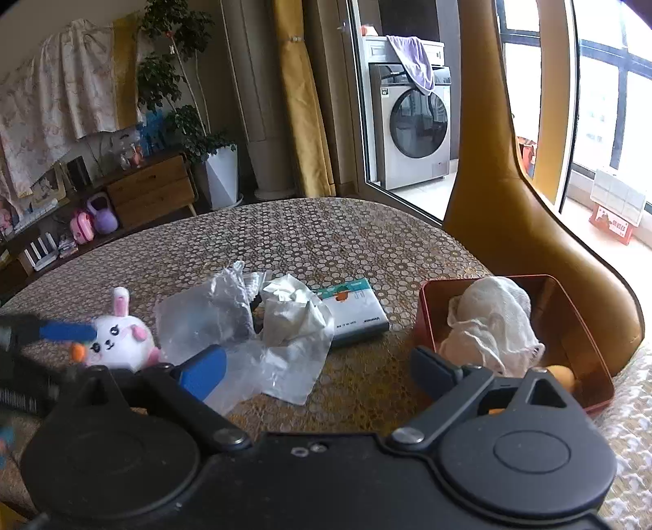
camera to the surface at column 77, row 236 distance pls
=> 1.42 m
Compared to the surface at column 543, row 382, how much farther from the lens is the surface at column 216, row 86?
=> 1.41 m
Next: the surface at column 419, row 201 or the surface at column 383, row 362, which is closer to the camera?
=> the surface at column 383, row 362
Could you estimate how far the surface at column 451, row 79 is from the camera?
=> 1.60 m
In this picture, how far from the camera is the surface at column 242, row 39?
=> 1.22 m
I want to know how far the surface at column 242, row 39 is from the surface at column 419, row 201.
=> 1.41 m
